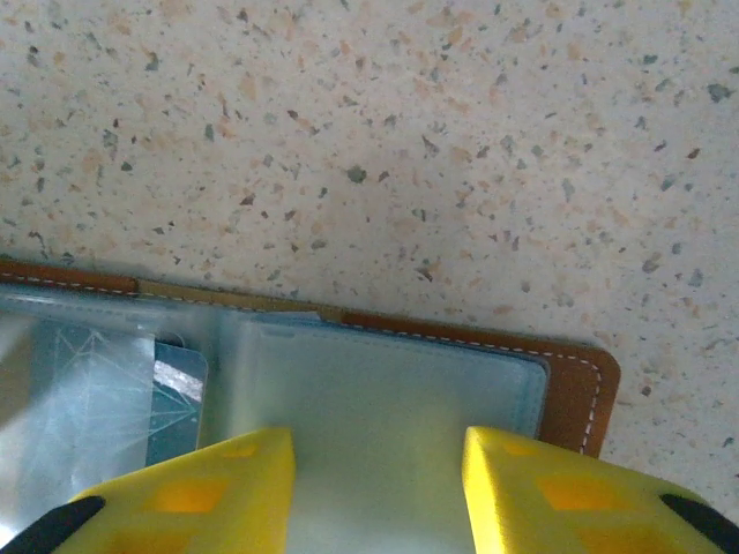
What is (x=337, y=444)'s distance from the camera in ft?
0.303

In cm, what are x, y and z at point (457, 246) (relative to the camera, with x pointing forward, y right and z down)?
(9.3, 1.8, -0.7)

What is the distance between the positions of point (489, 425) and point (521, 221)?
0.139 feet

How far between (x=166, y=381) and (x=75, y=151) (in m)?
0.051

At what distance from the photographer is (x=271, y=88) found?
89 millimetres

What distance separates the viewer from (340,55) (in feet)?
0.286

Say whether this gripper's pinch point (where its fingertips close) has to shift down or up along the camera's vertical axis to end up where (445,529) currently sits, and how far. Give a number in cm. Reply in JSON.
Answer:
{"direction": "down", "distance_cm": 1.7}

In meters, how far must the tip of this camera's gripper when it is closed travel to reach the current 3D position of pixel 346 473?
0.008

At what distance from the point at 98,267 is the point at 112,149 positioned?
0.083 ft

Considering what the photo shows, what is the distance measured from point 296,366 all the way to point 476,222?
0.046 metres

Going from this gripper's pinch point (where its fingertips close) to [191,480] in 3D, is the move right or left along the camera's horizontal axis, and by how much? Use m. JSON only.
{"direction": "left", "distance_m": 0.030}

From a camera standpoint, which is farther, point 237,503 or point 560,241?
point 560,241

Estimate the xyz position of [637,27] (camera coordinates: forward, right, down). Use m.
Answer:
(0.084, 0.050, -0.048)

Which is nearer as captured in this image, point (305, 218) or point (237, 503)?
point (237, 503)

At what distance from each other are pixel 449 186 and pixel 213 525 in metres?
0.070

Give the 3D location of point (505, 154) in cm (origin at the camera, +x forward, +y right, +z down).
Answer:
(8.9, 2.6, -2.5)

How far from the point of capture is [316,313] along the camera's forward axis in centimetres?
9.6

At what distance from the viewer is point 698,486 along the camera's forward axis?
0.328 feet

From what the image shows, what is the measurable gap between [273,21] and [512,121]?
0.050 meters

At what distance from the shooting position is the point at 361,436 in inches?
3.63

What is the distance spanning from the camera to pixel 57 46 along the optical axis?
89 millimetres

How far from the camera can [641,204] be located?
9.0cm

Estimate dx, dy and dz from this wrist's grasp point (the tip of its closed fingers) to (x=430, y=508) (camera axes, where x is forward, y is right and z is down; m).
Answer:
(0.001, 0.011, 0.013)

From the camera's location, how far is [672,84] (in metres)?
0.085

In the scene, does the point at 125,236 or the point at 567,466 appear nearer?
the point at 567,466
